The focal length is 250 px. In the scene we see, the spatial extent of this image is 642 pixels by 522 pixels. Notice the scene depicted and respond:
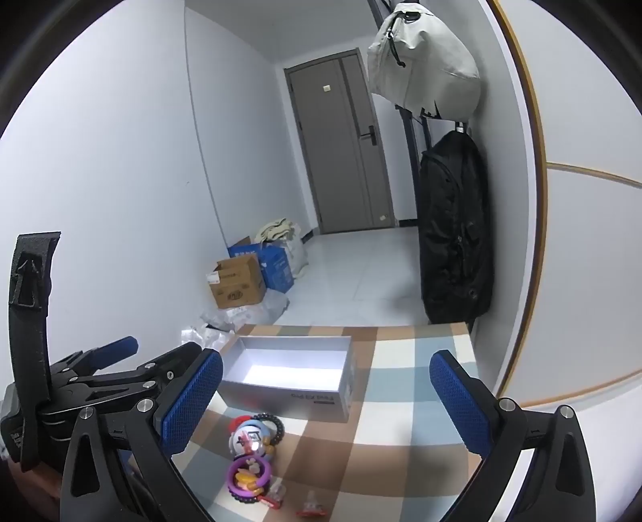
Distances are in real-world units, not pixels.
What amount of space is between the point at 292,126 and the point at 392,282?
2.03 m

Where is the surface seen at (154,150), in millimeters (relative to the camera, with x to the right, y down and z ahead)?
(-878, -651, 896)

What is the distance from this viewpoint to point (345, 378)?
0.27 meters

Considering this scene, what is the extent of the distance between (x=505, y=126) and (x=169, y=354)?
500 millimetres

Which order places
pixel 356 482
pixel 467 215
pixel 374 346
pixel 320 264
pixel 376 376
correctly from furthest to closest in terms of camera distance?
pixel 320 264 → pixel 467 215 → pixel 374 346 → pixel 376 376 → pixel 356 482

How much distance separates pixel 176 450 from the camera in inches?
2.21

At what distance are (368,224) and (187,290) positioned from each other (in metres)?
2.01

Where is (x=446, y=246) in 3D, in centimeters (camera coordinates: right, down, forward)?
(24.9, -6.8, 47.2)

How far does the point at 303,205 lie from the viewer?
8.685 ft

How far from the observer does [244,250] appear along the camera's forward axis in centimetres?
144.8

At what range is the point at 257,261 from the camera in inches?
53.34

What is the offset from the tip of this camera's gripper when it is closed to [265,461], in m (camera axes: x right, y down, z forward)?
(-0.068, 0.158, 0.076)

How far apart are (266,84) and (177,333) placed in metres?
2.37

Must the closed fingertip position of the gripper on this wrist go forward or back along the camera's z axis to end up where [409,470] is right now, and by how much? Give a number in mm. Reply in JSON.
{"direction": "forward", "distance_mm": 56}

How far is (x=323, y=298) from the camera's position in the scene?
4.825 ft

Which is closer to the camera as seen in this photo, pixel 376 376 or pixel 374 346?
pixel 376 376

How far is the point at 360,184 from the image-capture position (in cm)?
247.3

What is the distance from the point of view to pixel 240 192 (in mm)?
1619

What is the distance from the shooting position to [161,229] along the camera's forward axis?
3.292 feet

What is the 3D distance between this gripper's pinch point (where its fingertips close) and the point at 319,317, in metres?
1.17

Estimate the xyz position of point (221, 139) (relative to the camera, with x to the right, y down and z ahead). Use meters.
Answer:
(-0.725, -0.952, 1.378)

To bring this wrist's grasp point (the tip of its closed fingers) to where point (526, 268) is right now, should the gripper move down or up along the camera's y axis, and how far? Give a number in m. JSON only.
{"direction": "up", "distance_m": 0.054}

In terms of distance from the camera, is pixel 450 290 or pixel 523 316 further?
pixel 450 290

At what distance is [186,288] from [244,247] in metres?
0.45

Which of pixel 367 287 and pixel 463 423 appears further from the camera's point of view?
pixel 367 287

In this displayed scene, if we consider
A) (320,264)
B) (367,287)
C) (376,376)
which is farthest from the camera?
(320,264)

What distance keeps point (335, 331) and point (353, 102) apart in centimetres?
250.4
